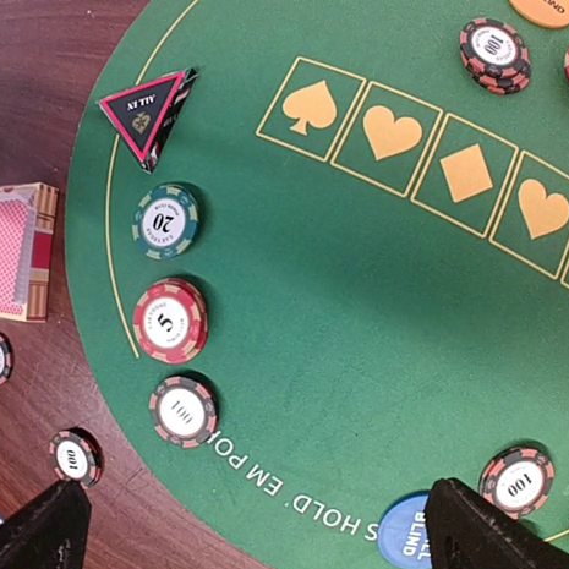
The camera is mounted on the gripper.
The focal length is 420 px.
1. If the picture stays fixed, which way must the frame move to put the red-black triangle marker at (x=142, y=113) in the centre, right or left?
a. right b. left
b
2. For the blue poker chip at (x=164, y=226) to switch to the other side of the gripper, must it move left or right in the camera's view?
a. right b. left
a
